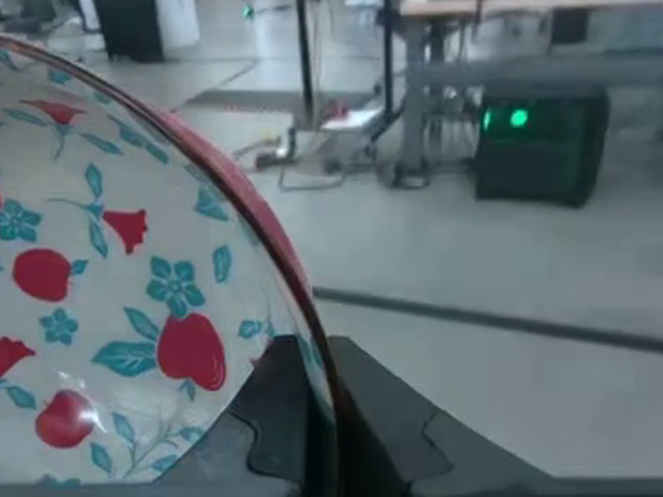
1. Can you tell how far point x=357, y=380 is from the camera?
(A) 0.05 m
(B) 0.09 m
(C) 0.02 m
(B)
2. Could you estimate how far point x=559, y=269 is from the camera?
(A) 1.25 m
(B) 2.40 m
(B)
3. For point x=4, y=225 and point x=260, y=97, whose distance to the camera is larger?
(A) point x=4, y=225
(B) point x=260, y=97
(B)
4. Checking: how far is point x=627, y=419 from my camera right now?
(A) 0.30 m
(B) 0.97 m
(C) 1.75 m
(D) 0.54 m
(C)
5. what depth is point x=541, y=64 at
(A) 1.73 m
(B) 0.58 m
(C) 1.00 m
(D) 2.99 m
(D)
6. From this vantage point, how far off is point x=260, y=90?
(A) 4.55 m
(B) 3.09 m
(A)
